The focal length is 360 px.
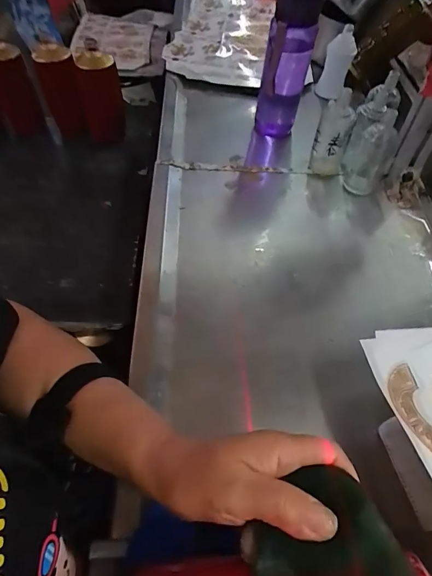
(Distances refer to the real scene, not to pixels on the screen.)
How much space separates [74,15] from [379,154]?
4.139 feet

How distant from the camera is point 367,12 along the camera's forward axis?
0.686m

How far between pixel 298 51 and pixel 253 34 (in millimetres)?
371

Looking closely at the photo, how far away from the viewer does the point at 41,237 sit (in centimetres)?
64.6

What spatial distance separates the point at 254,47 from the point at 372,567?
3.209ft

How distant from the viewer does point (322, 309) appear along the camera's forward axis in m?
0.505

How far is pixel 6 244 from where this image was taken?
2.142 ft

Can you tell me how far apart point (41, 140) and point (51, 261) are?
464 millimetres

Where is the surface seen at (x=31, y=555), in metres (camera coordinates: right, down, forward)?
(-0.111, 0.162, 0.220)

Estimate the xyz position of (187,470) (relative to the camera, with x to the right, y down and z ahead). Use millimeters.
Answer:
(-18, 115, 229)

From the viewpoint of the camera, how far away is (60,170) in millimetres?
787

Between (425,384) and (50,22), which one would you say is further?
(50,22)

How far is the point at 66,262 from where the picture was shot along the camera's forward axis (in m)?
0.637

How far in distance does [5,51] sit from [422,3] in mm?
792

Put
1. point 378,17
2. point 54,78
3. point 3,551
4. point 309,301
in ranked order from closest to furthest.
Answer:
point 3,551
point 309,301
point 378,17
point 54,78

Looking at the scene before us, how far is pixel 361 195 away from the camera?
1.884 feet

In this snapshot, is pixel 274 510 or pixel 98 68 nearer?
pixel 274 510

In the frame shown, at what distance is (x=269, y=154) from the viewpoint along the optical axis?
0.664m

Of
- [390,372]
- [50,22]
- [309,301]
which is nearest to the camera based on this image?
[390,372]

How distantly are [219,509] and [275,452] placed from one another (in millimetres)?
47

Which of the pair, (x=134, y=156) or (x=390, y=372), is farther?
(x=134, y=156)

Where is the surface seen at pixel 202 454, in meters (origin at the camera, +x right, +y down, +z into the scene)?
(-0.009, 0.106, 0.232)

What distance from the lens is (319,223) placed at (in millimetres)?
547
